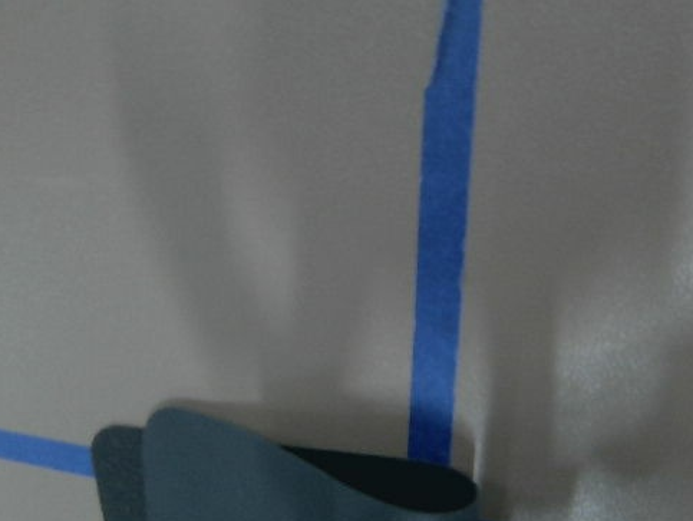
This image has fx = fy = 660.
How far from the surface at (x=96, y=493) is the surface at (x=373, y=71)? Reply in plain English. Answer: Close to 5.7 inches.
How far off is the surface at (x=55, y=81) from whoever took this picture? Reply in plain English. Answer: Roughly 6.2 inches from the viewpoint.
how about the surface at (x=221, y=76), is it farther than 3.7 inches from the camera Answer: yes
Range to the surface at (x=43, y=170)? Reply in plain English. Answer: It's 6.6 inches away.
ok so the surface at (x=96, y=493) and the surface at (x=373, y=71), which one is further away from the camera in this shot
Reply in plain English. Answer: The surface at (x=96, y=493), by depth.
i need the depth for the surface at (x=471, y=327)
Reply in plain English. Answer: It's roughly 5.8 inches from the lens.
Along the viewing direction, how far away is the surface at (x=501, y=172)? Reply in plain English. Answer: I'd estimate 5.4 inches.
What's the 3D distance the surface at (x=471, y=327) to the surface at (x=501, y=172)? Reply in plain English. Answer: Close to 1.4 inches.
